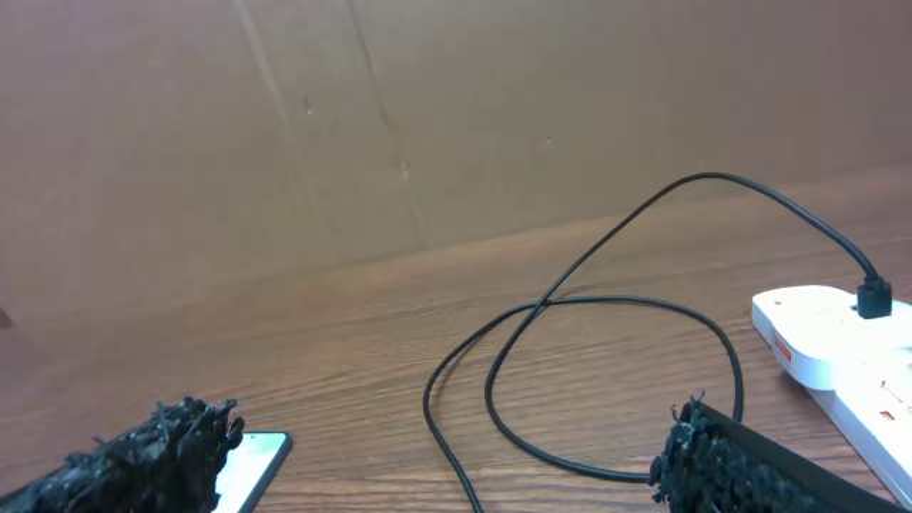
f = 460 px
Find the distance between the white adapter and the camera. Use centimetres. about 25.2 cm
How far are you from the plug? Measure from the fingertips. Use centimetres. about 28.2 cm
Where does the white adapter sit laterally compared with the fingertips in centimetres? right: 21.5 cm
